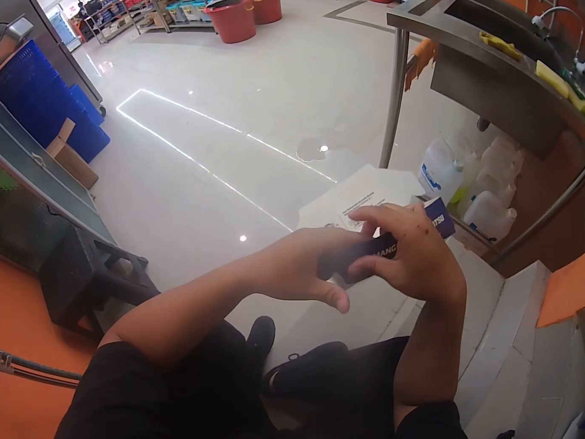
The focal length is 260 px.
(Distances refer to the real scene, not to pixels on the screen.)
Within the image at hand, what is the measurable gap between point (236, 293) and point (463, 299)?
27.5 centimetres

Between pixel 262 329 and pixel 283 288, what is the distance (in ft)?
1.869

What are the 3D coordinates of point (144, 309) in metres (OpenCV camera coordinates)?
(-0.181, 0.115, 0.274)

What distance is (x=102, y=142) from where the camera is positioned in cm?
157.8

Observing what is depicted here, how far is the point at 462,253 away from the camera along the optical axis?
2.117 feet

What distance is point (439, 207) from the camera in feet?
1.114

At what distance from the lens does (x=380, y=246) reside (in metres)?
0.310

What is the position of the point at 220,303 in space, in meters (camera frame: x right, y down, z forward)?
(-0.085, 0.103, 0.299)

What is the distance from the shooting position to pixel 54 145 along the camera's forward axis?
1175mm

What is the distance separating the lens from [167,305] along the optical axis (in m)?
0.274

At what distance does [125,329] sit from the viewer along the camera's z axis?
26.2cm

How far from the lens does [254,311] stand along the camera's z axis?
820 millimetres

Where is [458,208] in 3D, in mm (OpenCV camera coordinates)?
(773, -48, 1032)

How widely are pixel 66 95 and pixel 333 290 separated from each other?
2.003m

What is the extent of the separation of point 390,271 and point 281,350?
0.582 meters

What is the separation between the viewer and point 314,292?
11.07 inches
